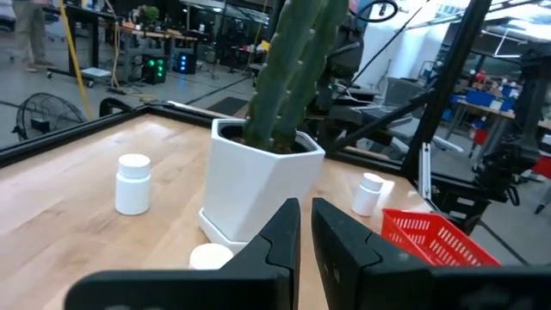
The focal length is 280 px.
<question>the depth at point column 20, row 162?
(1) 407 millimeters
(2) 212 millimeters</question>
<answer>(1)</answer>
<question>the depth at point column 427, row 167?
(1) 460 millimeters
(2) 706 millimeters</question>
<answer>(2)</answer>
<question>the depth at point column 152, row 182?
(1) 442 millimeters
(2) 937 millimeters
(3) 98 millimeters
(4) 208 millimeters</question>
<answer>(1)</answer>
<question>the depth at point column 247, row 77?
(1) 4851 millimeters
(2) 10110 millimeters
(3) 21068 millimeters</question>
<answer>(1)</answer>
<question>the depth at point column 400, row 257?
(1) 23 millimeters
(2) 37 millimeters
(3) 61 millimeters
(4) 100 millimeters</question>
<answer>(3)</answer>
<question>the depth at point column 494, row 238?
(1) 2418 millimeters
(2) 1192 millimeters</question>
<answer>(1)</answer>
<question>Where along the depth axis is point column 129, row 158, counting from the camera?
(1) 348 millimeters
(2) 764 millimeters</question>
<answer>(1)</answer>
